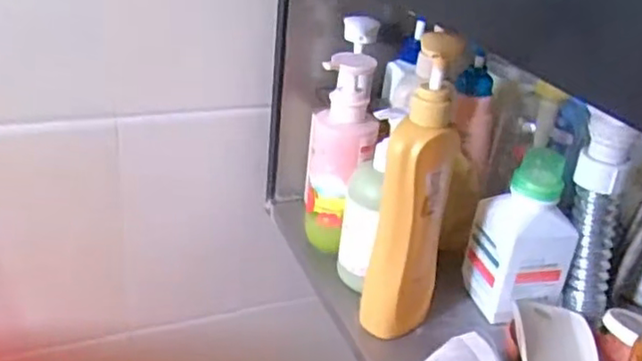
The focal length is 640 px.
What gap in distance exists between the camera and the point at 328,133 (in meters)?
0.624

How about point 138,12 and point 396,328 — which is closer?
point 396,328

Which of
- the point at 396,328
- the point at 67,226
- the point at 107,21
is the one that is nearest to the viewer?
the point at 396,328

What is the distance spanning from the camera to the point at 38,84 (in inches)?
25.52

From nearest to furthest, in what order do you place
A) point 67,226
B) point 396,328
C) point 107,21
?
point 396,328
point 107,21
point 67,226

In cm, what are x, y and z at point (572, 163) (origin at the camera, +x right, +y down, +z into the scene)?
(22.9, -1.6, 58.3)

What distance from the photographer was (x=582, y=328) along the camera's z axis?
55.4 centimetres

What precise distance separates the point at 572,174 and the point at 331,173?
0.223 m

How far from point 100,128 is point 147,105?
0.181ft

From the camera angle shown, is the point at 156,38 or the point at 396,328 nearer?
the point at 396,328

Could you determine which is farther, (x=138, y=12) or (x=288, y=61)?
(x=288, y=61)

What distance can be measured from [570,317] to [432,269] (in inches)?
5.14

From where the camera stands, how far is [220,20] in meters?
0.699

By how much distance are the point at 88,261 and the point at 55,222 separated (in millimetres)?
67

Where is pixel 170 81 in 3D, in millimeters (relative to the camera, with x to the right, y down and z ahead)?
(-165, -108, 704)

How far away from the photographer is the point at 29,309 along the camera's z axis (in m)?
0.746

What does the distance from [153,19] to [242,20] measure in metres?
0.097

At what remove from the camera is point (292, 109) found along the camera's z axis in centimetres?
75.6

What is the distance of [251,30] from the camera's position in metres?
0.716

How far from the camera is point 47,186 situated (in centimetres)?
68.9

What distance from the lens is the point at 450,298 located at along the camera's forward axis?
72.9 centimetres

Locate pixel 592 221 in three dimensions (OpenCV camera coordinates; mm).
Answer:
(246, 37, 581)

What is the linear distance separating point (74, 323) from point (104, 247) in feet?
0.352
